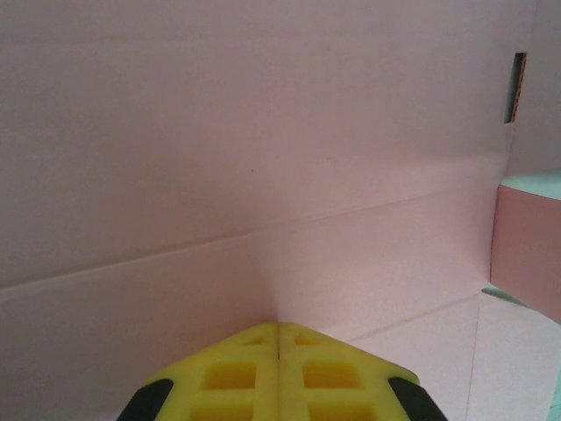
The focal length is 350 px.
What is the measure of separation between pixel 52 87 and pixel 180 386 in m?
0.058

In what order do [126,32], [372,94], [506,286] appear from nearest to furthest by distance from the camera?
1. [126,32]
2. [372,94]
3. [506,286]

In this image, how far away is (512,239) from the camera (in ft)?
0.357

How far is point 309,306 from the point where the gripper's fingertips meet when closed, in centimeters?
1.3

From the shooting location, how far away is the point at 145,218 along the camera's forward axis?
0.241ft

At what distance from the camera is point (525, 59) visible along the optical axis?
0.102 meters

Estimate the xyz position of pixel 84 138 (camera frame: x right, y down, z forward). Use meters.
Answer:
(-0.037, -0.014, 0.065)

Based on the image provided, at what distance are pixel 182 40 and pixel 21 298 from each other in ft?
0.199

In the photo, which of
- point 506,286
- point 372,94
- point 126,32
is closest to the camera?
point 126,32

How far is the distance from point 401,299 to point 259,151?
0.217ft

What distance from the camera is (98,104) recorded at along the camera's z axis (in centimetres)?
6.5

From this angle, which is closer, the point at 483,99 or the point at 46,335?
the point at 46,335

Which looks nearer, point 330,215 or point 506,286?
point 330,215

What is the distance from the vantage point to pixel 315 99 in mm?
81

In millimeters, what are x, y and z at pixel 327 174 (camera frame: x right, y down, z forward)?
(13, -9, 87)

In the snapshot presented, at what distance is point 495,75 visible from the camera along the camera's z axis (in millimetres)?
99

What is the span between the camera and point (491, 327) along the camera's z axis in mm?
128

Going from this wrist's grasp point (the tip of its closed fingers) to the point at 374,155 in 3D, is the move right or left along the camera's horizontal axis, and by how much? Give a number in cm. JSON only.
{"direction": "right", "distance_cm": 2.5}

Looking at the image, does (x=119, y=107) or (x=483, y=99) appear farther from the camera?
(x=483, y=99)

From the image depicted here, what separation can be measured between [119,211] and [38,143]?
0.019 metres

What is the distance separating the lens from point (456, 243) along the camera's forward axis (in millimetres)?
111

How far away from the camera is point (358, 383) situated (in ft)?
0.212

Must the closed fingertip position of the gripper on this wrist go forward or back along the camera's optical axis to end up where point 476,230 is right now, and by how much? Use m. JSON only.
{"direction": "forward", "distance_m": 0.020}

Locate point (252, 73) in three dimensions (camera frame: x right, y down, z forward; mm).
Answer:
(-5, -30, 74)

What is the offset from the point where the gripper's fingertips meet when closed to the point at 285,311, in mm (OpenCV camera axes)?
(2, -8, 0)

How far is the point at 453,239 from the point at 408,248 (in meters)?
0.019

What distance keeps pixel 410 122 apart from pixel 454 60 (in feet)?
0.069
